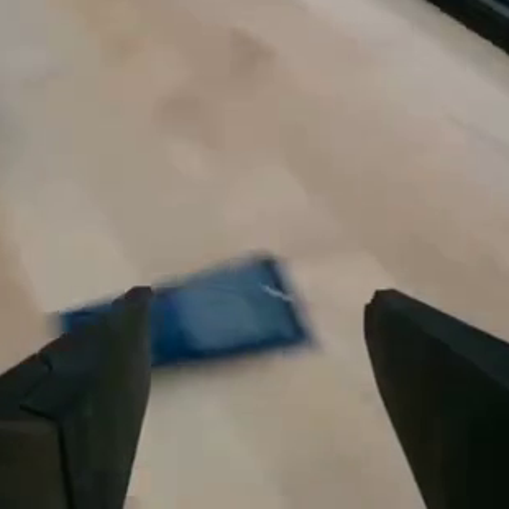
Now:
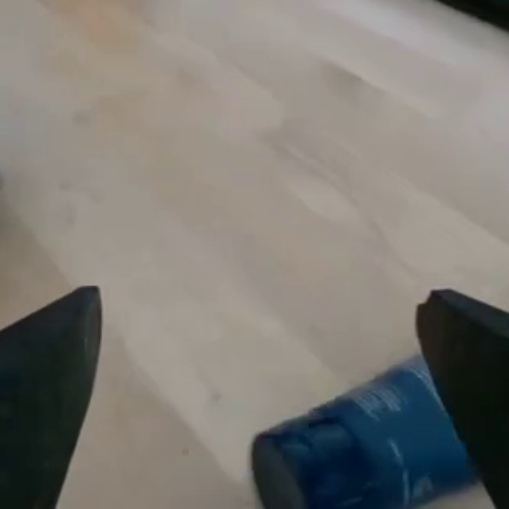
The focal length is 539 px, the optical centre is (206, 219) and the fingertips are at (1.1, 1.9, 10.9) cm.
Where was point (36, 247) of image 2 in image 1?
out of view
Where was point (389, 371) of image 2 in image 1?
[186, 276]
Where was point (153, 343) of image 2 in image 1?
[37, 254]
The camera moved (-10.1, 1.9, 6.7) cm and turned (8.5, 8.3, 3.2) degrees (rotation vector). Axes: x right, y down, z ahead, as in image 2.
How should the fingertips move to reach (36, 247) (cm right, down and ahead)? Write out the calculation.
Same point in image 1: out of view, so can't triangulate
Depth by eye ~ 20.2 cm
Right of the camera = (x - centre x) * depth / focal length = (36 - 206) * 20.2 / 539 = -6.4 cm
Down from the camera = (y - centre y) * depth / focal length = (247 - 219) * 20.2 / 539 = 1.0 cm
From the fingertips = (right, down, depth) - fingertips = (-6.4, 1.0, 20.2) - (1.1, 1.9, 10.9) = (-7.5, -0.9, 9.3) cm
Would closing now pinch that exact spot? no
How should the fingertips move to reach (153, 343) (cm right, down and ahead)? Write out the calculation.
Same point in image 1: (37, 254)
Lens distortion: small
Corrected for the turn = (37, 254) rotated by (-8.5, -8.3, -3.2) degrees = (-54, 353)
Parallax in x = -54 - 153 = -207 px
Pixels from centre = -54 - 206 = -260 px
Depth = (focal length * move right - pixels from centre * move ahead) / parallax = (539 * (-10.1) - (-260) * 6.7) / (-207) = (-5443.9 - (-1742)) / (-207) = -3701.9 / (-207) = 17.9 cm
Right of the camera = (x - centre x) * depth / focal length = (153 - 206) * 17.9 / 539 = -1.8 cm
Down from the camera = (y - centre y) * depth / focal length = (343 - 219) * 17.9 / 539 = 4.1 cm
From the fingertips = (right, down, depth) - fingertips = (-1.8, 4.1, 17.9) - (1.1, 1.9, 10.9) = (-2.9, 2.2, 7.0) cm
Would closing now pinch that exact spot? no
